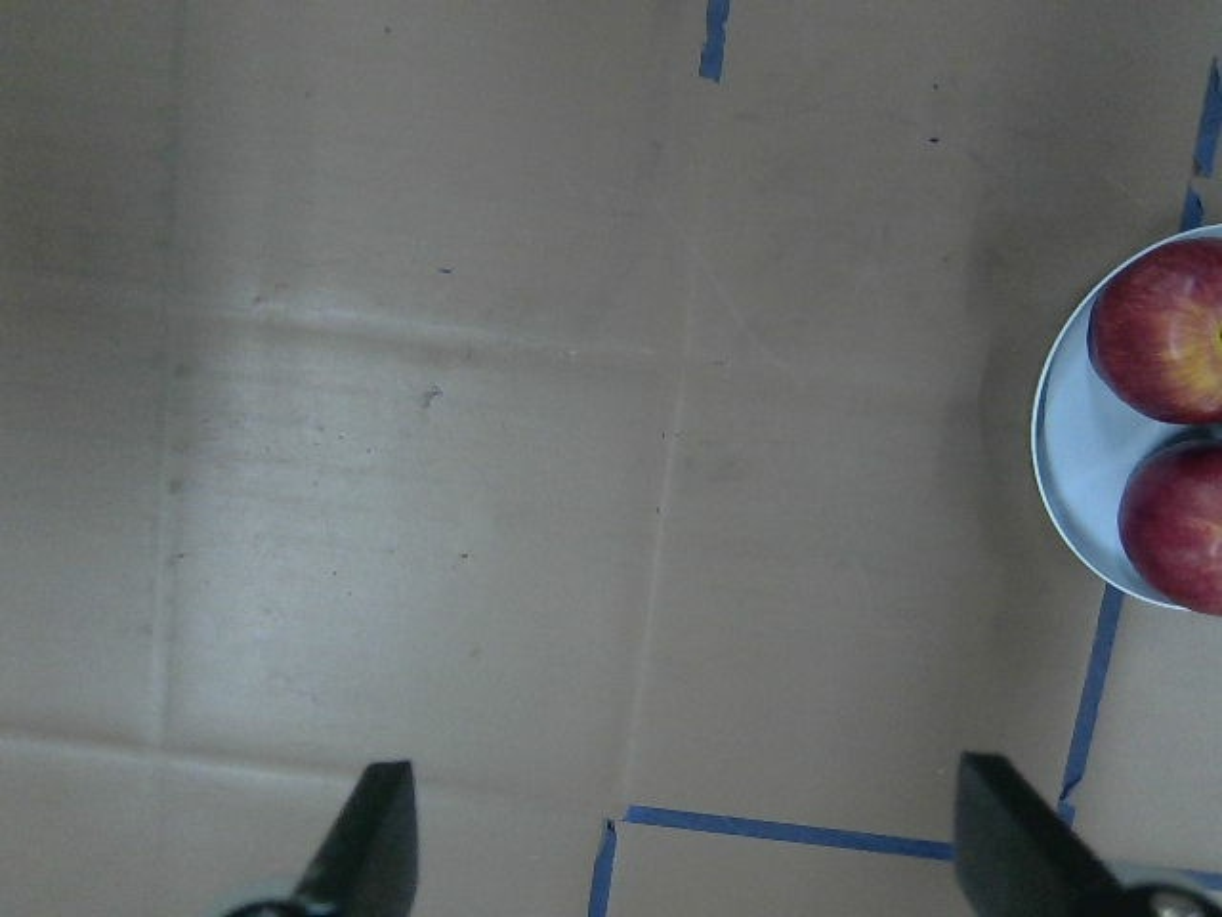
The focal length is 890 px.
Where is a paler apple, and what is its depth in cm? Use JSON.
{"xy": [1156, 319], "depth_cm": 35.8}
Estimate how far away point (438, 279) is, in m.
0.427
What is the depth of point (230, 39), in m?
0.412
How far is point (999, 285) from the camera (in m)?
0.423
